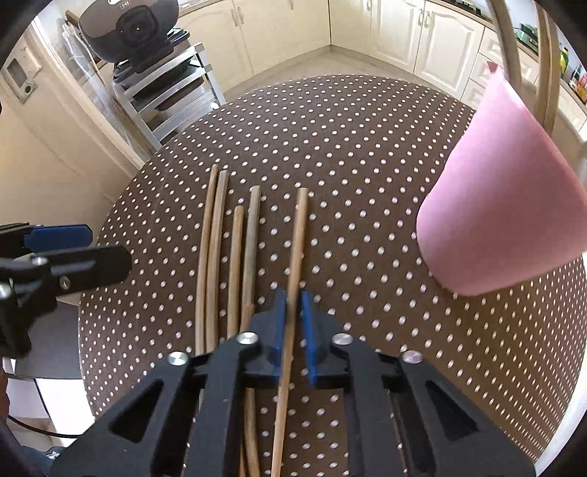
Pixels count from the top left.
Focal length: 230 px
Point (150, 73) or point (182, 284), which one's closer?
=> point (182, 284)
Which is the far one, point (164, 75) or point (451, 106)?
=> point (164, 75)
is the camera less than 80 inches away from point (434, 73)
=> yep
